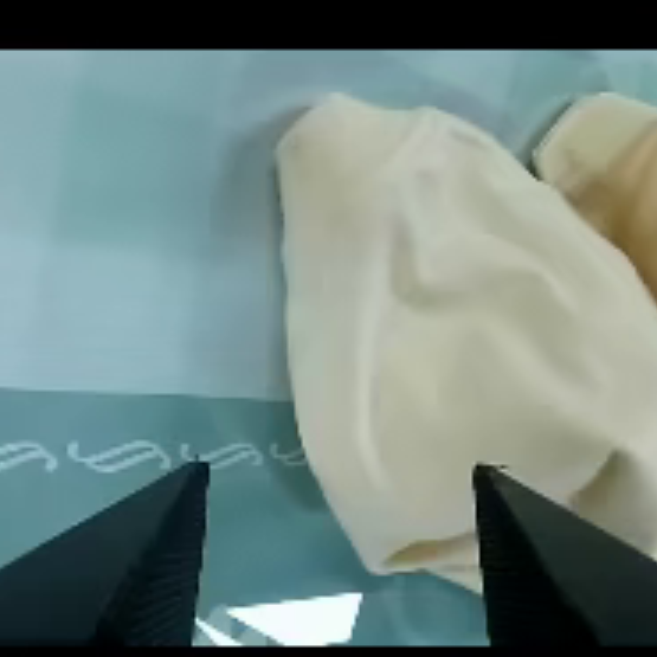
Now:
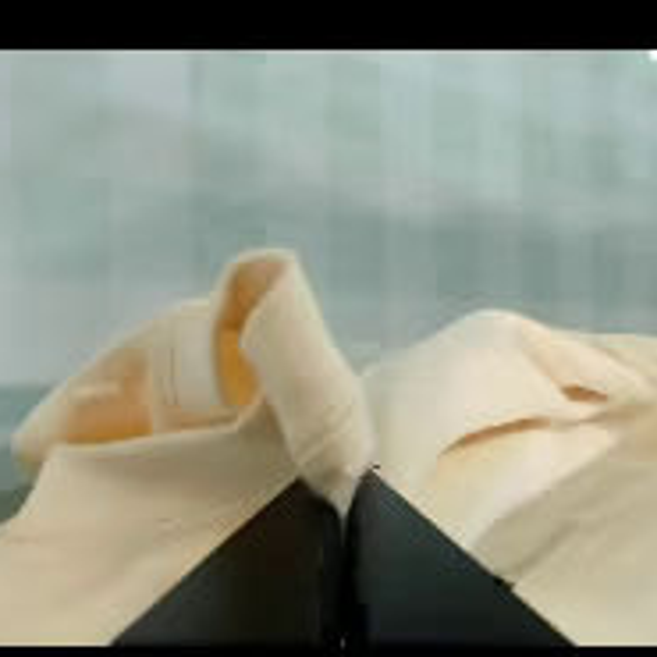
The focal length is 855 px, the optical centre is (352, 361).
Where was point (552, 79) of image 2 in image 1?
out of view
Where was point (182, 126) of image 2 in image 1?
[503, 99]
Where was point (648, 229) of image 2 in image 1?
out of view
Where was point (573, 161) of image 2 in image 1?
out of view
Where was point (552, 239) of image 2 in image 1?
out of view
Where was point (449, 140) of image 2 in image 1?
out of view
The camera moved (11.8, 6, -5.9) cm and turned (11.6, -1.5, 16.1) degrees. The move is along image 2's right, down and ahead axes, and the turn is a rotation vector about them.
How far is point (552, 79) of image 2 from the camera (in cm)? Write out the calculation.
Same point in image 1: out of view, so can't triangulate
Depth: about 55.6 cm
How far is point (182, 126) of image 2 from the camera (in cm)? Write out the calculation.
Same point in image 1: (503, 99)
Lens distortion: small
Without the rotation = (503, 99) rotated by (-11.6, 1.5, -16.1) degrees = (467, 244)
Disparity in x = 467 - 182 = 285 px
Pixels from centre = 467 - 352 = 115 px
Depth = (focal length * move right - pixels from centre * move ahead) / disparity = (855 * 11.8 - 115 * (-5.9)) / 285 = (10089 - (-678.5)) / 285 = 10767.5 / 285 = 37.8 cm
